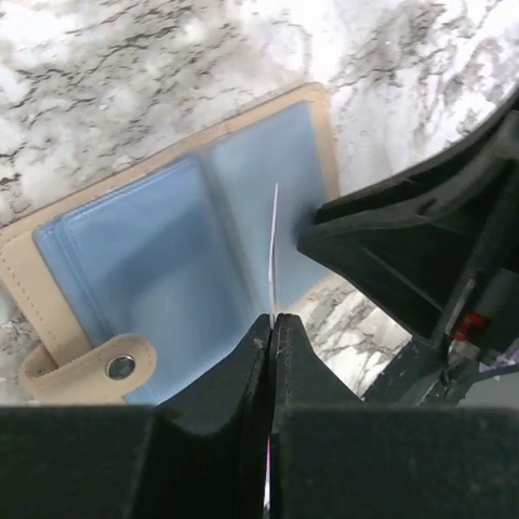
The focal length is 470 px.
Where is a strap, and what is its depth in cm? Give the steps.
Location: (97, 377)
Opposite edges: (19, 372), (154, 367)
Apparent size = √((154 - 19)² + (372 - 367)²) = 135 px
Real size ≈ 4.8 cm
Depth = focal length · real size / apparent size = 470 · 4.8 / 135 = 16.7 cm
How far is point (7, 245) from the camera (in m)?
0.151
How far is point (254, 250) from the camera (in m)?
0.218
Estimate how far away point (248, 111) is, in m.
0.204
